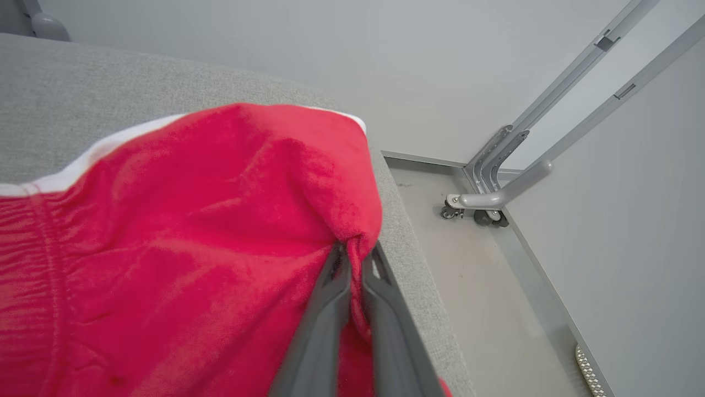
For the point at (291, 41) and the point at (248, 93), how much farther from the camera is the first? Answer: 232 mm
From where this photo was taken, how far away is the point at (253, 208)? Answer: 130 mm
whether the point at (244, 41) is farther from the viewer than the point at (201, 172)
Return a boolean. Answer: true
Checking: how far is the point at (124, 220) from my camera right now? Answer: 140 mm
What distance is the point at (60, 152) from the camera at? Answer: 135 mm
